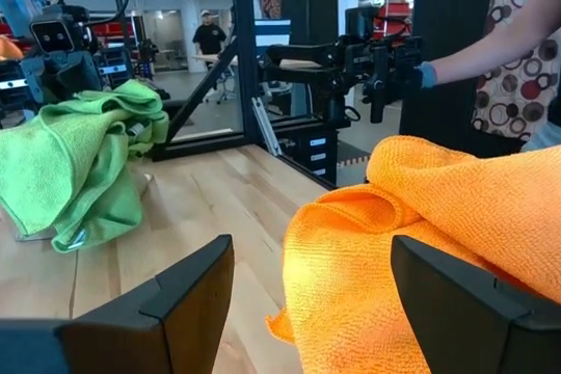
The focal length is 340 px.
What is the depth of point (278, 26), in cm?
239.0
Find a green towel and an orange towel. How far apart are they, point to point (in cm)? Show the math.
Green towel: pixel (46, 165), depth: about 36.4 cm
Orange towel: pixel (512, 211), depth: about 14.6 cm
Difference across the image: about 36.1 cm
Depth difference = 36.4 - 14.6 = 21.8 cm
Distance = sqrt(difference across the image^2 + depth difference^2) = sqrt(36.1^2 + 21.8^2) = 42.2 cm
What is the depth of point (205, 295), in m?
0.079
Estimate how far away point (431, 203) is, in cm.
16.3
